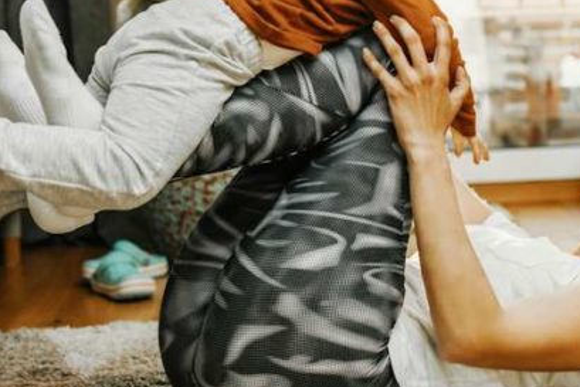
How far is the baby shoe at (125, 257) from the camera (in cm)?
269.1
